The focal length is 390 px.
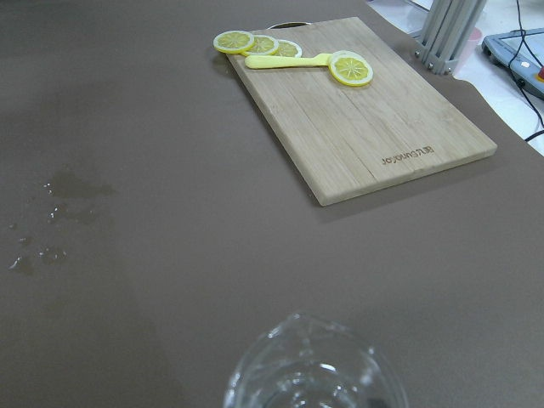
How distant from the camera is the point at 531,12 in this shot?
102.9cm

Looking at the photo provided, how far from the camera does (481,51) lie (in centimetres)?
85.6

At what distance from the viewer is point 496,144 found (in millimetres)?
494

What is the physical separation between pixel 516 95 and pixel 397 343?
2.151ft

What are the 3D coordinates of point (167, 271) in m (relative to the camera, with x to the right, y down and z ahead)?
(-0.092, 0.060, 0.345)

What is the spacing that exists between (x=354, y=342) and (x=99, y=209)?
0.869ft

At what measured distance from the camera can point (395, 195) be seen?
42.6 centimetres

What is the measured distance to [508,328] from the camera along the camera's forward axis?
0.338 metres

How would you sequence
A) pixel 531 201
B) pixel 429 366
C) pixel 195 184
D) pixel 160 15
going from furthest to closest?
pixel 160 15 → pixel 531 201 → pixel 195 184 → pixel 429 366

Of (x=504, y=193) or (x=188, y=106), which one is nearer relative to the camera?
(x=504, y=193)

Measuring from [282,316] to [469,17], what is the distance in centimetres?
45.9

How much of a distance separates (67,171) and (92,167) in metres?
0.024

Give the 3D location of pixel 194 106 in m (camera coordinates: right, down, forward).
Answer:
(-0.099, -0.120, 0.491)

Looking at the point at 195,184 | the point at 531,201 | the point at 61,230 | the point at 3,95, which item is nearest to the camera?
the point at 61,230

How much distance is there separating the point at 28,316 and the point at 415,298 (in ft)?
1.055

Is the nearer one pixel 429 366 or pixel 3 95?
pixel 429 366

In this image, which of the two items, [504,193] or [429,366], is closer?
[429,366]

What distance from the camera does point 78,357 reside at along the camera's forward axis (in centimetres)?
29.4

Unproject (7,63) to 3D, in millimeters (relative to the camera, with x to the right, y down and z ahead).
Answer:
(-350, -184, 515)

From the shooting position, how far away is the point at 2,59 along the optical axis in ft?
1.704

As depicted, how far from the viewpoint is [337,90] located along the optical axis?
50.9cm

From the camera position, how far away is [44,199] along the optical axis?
38.2 cm

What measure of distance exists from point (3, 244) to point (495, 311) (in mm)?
441
